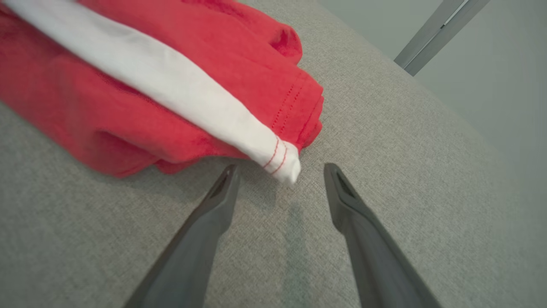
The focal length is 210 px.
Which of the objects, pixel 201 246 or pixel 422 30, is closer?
pixel 201 246

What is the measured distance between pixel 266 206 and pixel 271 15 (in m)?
0.221

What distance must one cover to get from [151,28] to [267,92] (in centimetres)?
6.0

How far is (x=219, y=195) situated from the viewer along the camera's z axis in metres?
0.085

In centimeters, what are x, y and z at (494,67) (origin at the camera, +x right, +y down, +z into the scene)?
(51.2, -19.8, 46.2)

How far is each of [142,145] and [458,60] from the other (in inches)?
27.34

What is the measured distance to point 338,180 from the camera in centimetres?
9.2

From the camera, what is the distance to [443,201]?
0.578 ft

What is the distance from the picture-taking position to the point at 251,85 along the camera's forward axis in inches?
4.30

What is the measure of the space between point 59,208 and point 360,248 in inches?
5.72

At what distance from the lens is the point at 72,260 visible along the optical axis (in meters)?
0.098

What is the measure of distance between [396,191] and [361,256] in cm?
12.0

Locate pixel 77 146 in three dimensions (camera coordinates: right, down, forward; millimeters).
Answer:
(-92, -3, 96)

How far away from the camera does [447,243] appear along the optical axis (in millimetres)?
156

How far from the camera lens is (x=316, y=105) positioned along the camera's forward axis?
13.0 cm

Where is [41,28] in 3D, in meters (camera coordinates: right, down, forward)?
(-0.104, -0.056, 0.087)

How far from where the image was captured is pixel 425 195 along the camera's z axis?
6.79 inches

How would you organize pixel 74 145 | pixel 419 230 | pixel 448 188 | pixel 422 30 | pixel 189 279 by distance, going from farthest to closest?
pixel 422 30, pixel 448 188, pixel 419 230, pixel 74 145, pixel 189 279

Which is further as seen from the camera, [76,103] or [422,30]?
[422,30]

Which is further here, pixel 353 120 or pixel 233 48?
pixel 353 120

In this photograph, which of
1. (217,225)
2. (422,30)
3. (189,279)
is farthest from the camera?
(422,30)

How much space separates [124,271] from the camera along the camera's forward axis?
10.1 centimetres

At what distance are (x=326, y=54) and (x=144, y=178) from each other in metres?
0.215
